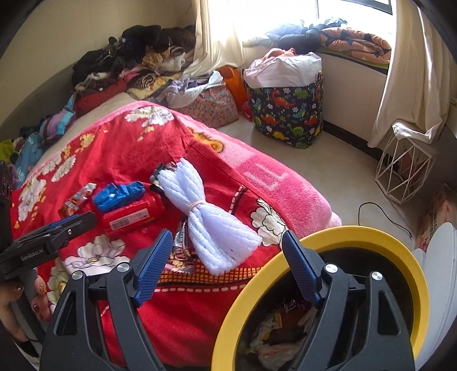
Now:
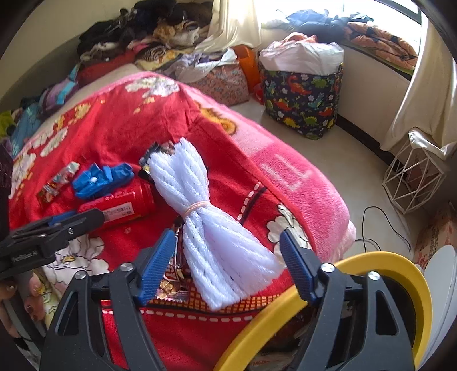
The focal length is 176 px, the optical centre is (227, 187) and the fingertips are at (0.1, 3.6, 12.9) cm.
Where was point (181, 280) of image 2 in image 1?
[189, 257]
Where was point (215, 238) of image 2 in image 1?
[211, 223]
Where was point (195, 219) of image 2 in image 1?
[196, 212]
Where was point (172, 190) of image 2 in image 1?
[178, 194]
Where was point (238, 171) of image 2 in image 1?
[226, 179]
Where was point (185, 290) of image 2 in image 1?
[192, 265]
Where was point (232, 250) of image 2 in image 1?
[223, 230]
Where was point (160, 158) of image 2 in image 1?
[167, 173]
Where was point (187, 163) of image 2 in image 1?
[187, 176]
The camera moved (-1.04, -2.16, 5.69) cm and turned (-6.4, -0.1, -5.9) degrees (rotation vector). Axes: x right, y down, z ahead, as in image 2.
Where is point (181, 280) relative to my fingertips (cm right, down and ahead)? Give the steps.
Match in image 1: (189, 257)
Lens distortion: too large to triangulate
Estimated depth ≈ 11.7 cm
Right of the camera ≈ -3.5 cm
Down from the camera ≈ 7.1 cm
Offset = (right, down, depth) − fingertips = (-3.5, 7.1, 11.7) − (0.1, 3.6, 12.9) = (-3.6, 3.5, -1.2) cm
If I closed now, would that point be between the fingertips? no
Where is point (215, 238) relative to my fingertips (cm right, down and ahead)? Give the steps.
Match in image 1: (211, 223)
Lens distortion: small
With the camera's turn undone = (211, 223) rotated by (6.4, 0.1, 5.9) degrees = (209, 201)
Shift in y = 201 − 238 = -37 px
Pixels from centre = 201 − 187 = 14 px
Depth = (focal length × move down − pixels from centre × move ahead) / shift = (176 × (-2.16) − 14 × 5.69) / (-37) = (-380.16 − 79.66) / (-37) = -459.82 / (-37) = 12.4 cm
Right of the camera = (x − centre x) × depth / focal length = (215 − 227) × 12.4 / 176 = -0.8 cm
Down from the camera = (y − centre y) × depth / focal length = (238 − 187) × 12.4 / 176 = 3.6 cm
Offset = (right, down, depth) − fingertips = (-0.8, 3.6, 12.4) − (0.1, 3.6, 12.9) = (-0.9, 0.0, -0.5) cm
If I closed now, would that point be between the fingertips? yes
